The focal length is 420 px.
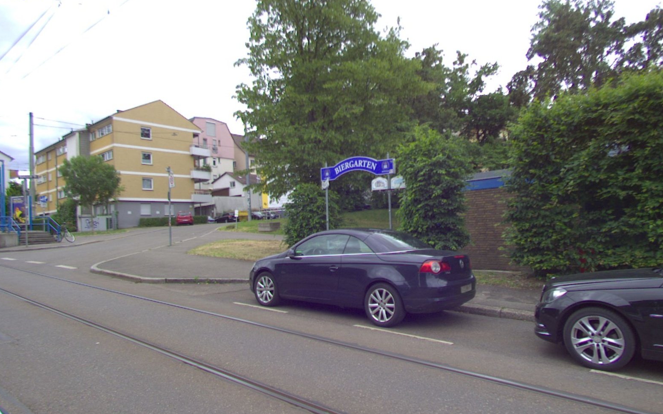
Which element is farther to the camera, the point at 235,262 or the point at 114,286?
the point at 235,262

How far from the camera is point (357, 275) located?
6.27 meters

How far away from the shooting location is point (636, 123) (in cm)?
744

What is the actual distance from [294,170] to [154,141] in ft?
120

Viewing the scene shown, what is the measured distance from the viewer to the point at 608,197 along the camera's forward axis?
298 inches

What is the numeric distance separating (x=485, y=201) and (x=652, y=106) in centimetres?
523

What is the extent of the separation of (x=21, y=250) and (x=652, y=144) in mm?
26938

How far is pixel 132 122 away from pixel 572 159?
47.2 m

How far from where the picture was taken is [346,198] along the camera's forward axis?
17.0 metres

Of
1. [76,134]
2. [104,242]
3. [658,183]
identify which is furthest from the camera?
[76,134]

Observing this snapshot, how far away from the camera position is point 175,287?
10525mm

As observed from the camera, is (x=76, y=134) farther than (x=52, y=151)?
No

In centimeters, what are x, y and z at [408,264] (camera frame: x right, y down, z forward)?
(109, 78, 593)

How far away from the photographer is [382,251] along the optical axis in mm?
6269

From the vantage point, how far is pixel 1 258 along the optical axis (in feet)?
65.5

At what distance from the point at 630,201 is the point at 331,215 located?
7.53 meters

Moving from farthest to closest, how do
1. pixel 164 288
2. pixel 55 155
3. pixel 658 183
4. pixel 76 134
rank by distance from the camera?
pixel 55 155 → pixel 76 134 → pixel 164 288 → pixel 658 183

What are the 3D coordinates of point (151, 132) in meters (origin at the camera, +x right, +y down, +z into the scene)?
(-20.07, -8.07, 48.28)

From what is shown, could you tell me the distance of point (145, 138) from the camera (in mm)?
50958

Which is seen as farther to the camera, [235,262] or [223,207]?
[223,207]

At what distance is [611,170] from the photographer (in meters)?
7.79

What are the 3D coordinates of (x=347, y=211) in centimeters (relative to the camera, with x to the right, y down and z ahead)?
(62, 18, 1610)

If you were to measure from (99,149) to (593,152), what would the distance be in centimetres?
5019
